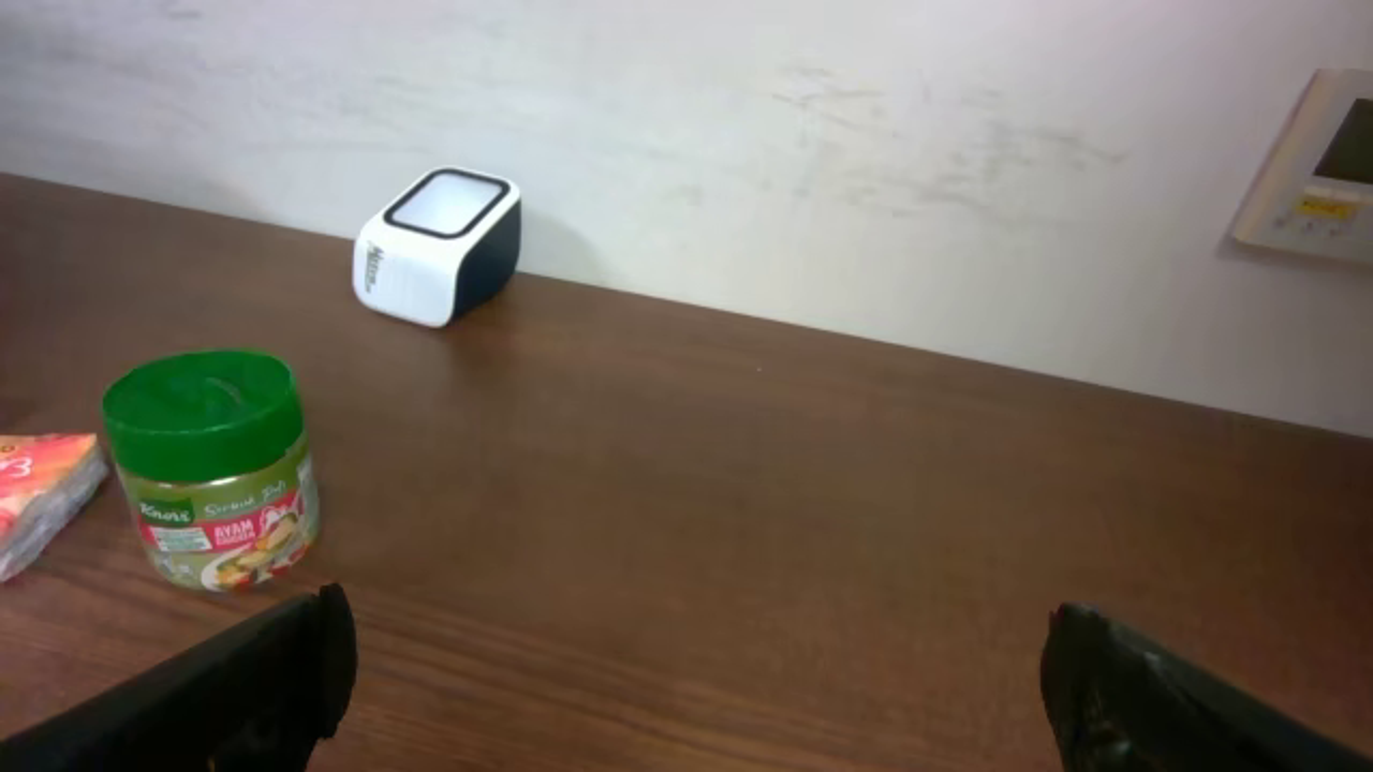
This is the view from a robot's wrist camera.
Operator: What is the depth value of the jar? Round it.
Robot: 27cm.
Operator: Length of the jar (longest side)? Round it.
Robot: 10cm.
